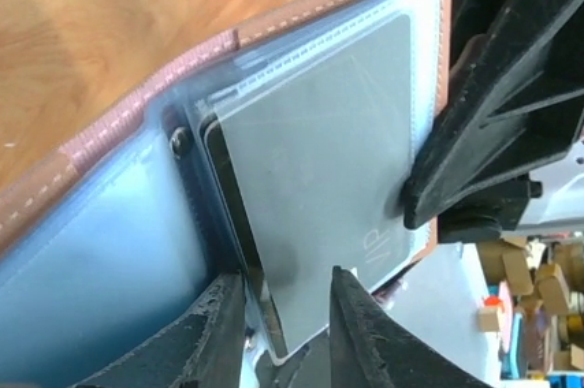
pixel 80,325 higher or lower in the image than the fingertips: lower
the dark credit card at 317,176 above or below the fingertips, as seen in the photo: above
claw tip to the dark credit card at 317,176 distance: 2.9 centimeters
